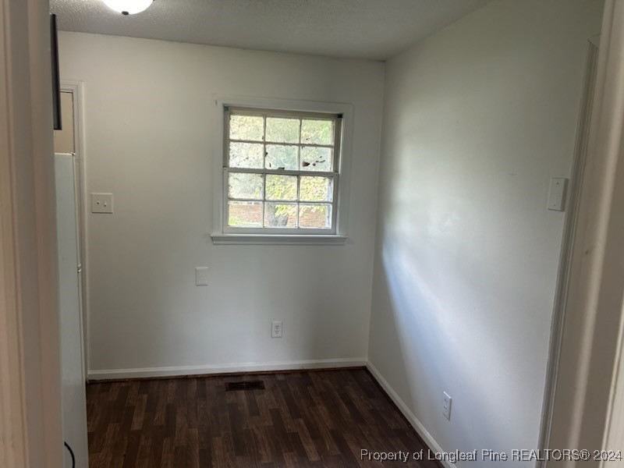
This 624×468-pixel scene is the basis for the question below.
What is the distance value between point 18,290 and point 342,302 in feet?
9.26

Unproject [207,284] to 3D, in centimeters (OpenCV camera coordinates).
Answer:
(-74, 36, 294)

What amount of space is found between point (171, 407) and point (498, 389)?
1.90 m

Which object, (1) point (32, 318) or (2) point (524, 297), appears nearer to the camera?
(1) point (32, 318)

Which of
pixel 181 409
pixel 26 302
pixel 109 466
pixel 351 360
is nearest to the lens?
pixel 26 302

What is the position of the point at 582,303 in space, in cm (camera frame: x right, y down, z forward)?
(37, 10, 57)

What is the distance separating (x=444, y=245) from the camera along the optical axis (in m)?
2.21

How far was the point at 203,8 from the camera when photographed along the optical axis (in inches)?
83.5

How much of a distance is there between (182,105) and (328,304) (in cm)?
174

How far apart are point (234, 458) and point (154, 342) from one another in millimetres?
1110

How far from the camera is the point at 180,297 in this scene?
2.91m

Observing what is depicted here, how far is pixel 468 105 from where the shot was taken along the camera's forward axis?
203cm

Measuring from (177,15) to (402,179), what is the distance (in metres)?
1.62

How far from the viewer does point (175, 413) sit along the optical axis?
2.54 m

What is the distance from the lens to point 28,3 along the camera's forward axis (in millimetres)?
451

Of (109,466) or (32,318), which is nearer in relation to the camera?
(32,318)

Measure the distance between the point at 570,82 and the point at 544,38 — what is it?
24cm

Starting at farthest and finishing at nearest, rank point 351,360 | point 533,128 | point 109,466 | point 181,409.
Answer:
point 351,360 → point 181,409 → point 109,466 → point 533,128

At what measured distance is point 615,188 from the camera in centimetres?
53

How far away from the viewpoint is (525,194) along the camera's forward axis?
64.3 inches

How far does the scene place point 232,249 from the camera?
2.95 m

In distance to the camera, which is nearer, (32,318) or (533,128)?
(32,318)

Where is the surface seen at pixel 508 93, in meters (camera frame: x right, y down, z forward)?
(0.82, -0.59, 1.75)
